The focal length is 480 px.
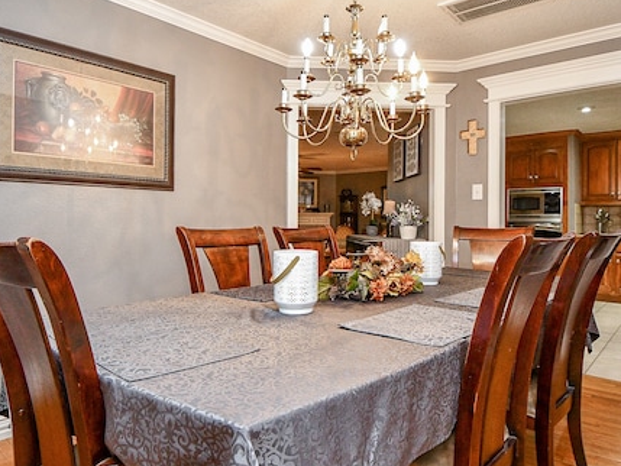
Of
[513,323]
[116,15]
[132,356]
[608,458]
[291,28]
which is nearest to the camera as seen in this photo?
[132,356]

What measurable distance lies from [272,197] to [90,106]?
61.4 inches

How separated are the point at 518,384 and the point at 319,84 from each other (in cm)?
298

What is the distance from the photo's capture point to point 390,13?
10.0 feet

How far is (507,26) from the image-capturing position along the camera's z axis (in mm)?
3317

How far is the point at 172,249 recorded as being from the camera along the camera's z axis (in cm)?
299

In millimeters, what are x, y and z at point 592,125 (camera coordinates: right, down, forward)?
(3506, -1343, 6374)

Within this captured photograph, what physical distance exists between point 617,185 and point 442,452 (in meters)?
6.36

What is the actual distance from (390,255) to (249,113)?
2063 mm

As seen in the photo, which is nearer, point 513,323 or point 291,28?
point 513,323

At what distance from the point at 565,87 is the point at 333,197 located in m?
10.0

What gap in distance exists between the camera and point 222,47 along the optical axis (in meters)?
3.31

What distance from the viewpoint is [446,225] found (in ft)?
13.2

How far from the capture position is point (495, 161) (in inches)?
152

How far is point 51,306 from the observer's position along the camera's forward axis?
73 centimetres

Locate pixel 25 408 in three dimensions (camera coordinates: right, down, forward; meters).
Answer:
(-0.65, 0.40, 1.05)

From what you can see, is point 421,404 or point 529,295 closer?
point 421,404

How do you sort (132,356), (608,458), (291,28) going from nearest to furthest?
(132,356) < (608,458) < (291,28)

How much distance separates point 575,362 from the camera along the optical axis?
6.24 ft

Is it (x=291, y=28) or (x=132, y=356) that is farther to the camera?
(x=291, y=28)

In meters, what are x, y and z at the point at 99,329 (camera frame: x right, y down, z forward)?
(-0.55, 0.25, 1.21)

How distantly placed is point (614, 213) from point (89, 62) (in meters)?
6.70

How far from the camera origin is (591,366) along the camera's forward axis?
3.70 meters
